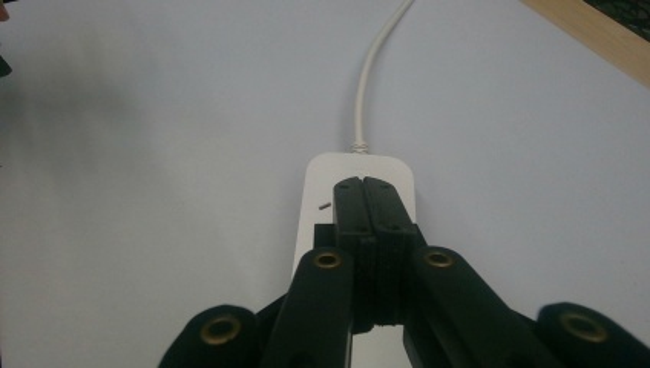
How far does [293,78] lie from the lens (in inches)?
11.53

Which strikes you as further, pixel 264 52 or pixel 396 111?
pixel 264 52

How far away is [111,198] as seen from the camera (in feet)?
0.751

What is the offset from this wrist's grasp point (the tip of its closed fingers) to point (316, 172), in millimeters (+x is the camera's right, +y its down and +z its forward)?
(-14, -13, 95)

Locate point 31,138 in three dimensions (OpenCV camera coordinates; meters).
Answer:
(-0.223, -0.034, 0.251)

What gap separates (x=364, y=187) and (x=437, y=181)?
0.154m

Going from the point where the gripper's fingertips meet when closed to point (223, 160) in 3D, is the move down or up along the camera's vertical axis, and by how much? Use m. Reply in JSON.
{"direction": "up", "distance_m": 0.024}

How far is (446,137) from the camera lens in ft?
0.864

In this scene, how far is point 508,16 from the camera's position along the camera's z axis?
0.348 metres

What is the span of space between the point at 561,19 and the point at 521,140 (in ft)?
0.649

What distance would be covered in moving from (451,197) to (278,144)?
0.133 meters

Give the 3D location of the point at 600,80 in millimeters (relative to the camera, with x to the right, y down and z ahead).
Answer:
(251, -94, 302)

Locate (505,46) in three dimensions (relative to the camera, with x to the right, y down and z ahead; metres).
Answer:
(0.176, -0.134, 0.323)

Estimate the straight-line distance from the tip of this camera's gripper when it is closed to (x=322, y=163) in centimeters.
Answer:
10.0

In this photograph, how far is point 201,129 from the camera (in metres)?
0.262

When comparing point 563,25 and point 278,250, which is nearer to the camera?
point 278,250

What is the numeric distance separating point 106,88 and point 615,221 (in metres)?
0.405

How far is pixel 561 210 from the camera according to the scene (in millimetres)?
233

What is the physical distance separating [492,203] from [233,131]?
200 millimetres

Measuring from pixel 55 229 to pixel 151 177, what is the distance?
0.215 ft

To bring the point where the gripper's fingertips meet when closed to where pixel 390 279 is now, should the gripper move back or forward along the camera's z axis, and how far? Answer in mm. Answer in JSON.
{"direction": "back", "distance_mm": 36}

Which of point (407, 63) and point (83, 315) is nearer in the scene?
point (83, 315)

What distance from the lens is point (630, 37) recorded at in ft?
1.138

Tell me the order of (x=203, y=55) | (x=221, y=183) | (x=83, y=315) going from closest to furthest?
(x=83, y=315)
(x=221, y=183)
(x=203, y=55)

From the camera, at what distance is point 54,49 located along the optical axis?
302mm

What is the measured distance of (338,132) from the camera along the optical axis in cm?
26.4

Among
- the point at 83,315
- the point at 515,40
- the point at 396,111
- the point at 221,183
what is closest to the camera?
the point at 83,315
